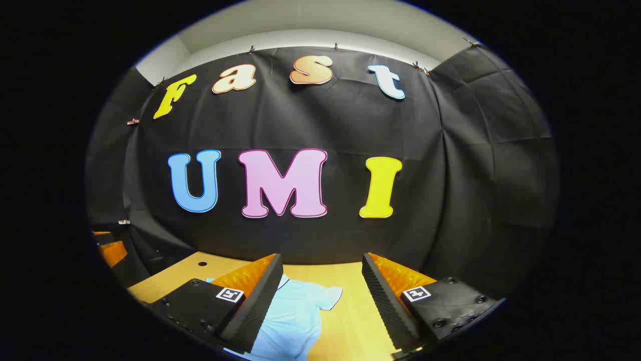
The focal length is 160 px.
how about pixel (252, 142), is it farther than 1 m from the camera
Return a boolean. False
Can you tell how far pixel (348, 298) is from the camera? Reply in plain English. Measured from the camera, pixel (348, 298) is 0.445 m away.
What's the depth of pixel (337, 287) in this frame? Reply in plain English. The distance between the camera and pixel (337, 287) comes out to 0.531 m.
